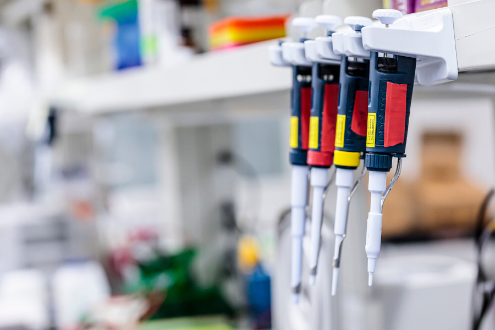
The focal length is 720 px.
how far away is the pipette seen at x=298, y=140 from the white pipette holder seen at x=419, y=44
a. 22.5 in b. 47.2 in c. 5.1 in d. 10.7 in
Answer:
c
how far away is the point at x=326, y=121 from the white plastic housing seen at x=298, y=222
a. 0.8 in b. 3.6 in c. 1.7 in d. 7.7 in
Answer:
b
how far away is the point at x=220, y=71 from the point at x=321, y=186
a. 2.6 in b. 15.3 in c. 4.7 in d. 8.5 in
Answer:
d
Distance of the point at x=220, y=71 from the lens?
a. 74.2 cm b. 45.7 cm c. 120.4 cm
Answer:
a
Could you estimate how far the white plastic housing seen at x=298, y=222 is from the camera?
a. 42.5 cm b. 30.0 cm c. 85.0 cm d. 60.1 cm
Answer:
d
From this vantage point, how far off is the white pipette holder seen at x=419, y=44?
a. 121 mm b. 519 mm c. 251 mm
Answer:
b
